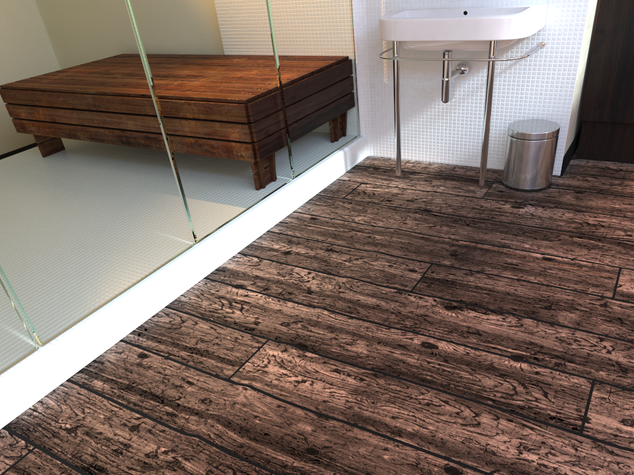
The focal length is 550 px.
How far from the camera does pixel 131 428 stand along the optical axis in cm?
147

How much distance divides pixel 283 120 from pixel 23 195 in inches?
47.6

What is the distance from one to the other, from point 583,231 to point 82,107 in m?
1.84

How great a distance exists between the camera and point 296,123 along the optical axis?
2.47 m

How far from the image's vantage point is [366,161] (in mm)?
3038

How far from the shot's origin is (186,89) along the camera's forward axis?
185cm

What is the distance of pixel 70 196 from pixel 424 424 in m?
1.15

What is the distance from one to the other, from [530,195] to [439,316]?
1.03 metres

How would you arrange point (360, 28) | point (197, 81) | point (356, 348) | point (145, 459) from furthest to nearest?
1. point (360, 28)
2. point (197, 81)
3. point (356, 348)
4. point (145, 459)

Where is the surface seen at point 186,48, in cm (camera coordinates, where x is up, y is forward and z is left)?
(70, 182, 43)

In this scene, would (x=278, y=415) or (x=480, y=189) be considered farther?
(x=480, y=189)

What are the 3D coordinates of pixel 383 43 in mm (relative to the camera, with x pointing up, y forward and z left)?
(1079, 2740, -332)

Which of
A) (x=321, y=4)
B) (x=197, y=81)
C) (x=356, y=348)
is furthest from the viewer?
(x=321, y=4)

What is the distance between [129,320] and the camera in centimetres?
182

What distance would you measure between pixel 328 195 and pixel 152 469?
1627mm

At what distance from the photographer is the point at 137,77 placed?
5.49ft

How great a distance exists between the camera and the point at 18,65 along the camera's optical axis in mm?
1359

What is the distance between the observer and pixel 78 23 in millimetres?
1478

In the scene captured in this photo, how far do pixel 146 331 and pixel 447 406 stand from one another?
3.31 feet

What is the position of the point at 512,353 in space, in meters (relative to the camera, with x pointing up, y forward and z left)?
(-0.27, 1.58, -0.57)

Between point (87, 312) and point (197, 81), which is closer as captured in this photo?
point (87, 312)

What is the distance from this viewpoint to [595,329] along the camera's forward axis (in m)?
1.64

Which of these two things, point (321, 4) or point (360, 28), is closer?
point (321, 4)
